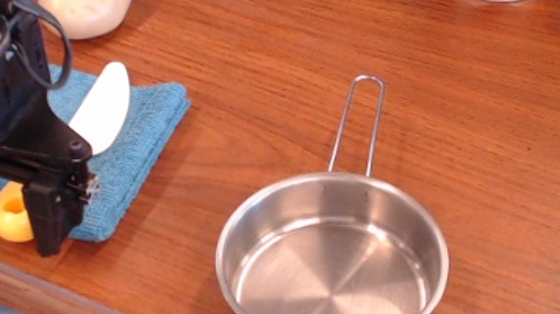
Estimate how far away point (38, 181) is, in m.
0.395
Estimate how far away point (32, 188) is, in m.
0.394
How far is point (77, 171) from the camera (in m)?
0.394
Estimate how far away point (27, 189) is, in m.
0.395
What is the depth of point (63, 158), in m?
0.385
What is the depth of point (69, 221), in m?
0.435
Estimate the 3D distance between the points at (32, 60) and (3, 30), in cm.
3.1
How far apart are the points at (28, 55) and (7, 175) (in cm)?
5.5
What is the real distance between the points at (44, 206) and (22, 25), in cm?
7.6
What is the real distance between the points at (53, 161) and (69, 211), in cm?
4.2
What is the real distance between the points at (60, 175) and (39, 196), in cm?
1.2
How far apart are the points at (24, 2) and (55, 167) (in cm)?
6.9
